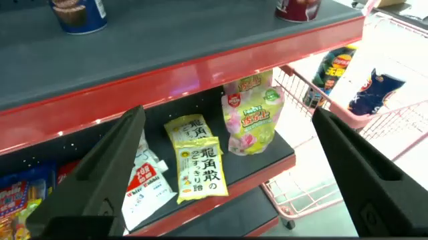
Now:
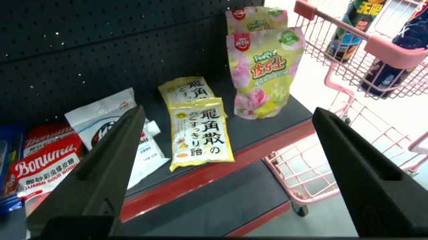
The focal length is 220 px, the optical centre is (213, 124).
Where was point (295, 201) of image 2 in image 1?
[283, 216]
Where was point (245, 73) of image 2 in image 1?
[236, 123]
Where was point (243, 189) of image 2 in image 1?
[238, 206]
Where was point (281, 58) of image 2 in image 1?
[265, 111]
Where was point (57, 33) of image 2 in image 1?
hidden
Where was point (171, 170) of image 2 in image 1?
[178, 203]
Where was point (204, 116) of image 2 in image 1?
[204, 155]
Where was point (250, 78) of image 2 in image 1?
[241, 126]
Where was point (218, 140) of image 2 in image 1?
[215, 177]
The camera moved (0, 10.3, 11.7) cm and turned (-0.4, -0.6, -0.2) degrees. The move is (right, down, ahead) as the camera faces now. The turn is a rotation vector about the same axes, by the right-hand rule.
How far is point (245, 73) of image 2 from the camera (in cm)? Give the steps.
In image 1: (236, 123)
Lens distortion: small
With the camera's turn undone = (236, 123) rotated by (0.4, 0.6, 0.2) degrees = (238, 122)
Disparity in y = 122 - 73 = 49 px
Pixels from centre = 122 - 124 = -2 px
Depth = (focal length * move down - pixels from centre * move ahead) / disparity = (220 * 10.3 - (-2) * 11.7) / 49 = (2266 - (-23.4)) / 49 = 2289.4 / 49 = 46.7 cm
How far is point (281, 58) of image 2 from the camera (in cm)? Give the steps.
In image 1: (265, 111)
Lens distortion: small
With the camera's turn undone = (265, 111) rotated by (0.4, 0.6, 0.2) degrees = (268, 110)
Disparity in y = 110 - 58 = 52 px
Pixels from centre = 110 - 124 = -14 px
Depth = (focal length * move down - pixels from centre * move ahead) / disparity = (220 * 10.3 - (-14) * 11.7) / 52 = (2266 - (-163.8)) / 52 = 2429.8 / 52 = 46.7 cm
